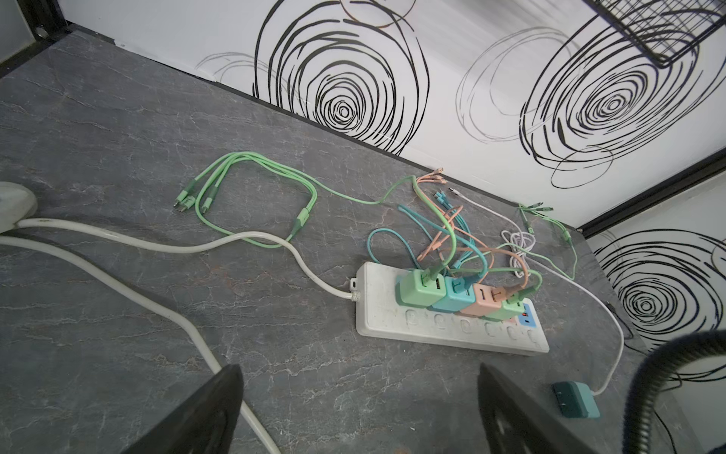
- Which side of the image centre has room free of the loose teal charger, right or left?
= left
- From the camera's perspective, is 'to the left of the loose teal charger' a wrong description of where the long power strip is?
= no
